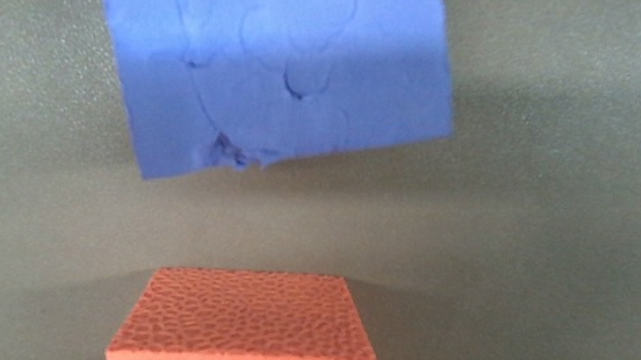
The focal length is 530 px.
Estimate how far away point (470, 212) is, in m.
0.165
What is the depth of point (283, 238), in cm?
16.7
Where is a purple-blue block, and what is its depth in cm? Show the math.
Location: (270, 42)
Edges: (116, 52), (444, 28)
Apparent size = √((444 − 116)² + (52 − 28)²) = 329 px
True size ≈ 6.0 cm
Depth = focal length × true size ÷ apparent size = 530 × 6.0 ÷ 329 = 9.7 cm
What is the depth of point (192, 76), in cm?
9.6
